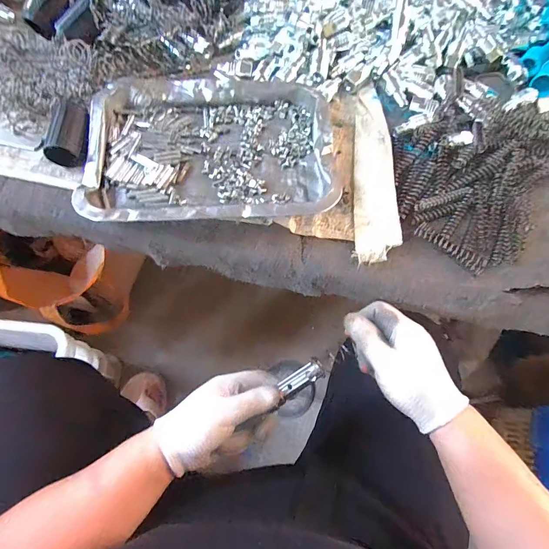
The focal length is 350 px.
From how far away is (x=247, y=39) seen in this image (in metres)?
0.451

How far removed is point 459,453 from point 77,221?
40.9cm

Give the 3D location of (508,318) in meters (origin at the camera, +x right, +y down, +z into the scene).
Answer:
(0.228, 0.043, 0.340)

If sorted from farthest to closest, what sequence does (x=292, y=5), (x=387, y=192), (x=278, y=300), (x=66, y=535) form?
(x=278, y=300), (x=292, y=5), (x=387, y=192), (x=66, y=535)

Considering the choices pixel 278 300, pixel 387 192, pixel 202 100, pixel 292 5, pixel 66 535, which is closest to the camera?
pixel 66 535

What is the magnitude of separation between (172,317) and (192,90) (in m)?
0.647

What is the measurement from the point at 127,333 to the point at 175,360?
0.142 m

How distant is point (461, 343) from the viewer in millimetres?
818

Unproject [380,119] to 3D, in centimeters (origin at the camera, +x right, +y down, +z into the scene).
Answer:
(12.7, -18.6, 41.7)

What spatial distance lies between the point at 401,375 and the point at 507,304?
0.131 metres

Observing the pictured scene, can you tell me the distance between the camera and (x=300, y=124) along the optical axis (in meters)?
0.400

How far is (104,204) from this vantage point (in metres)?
0.354

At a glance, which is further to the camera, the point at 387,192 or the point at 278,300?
the point at 278,300

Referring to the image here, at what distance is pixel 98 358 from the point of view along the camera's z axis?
0.734 meters

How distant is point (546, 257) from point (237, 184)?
1.058 feet

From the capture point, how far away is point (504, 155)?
1.267 ft

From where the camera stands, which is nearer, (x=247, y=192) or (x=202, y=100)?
(x=247, y=192)

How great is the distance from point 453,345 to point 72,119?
0.853 meters

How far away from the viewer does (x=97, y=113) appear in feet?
1.210

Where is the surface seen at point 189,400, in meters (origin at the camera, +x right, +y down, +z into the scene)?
(-0.085, 0.127, 0.349)

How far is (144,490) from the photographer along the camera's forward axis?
31.9 cm

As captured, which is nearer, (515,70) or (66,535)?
(66,535)

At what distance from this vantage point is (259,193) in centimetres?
36.4
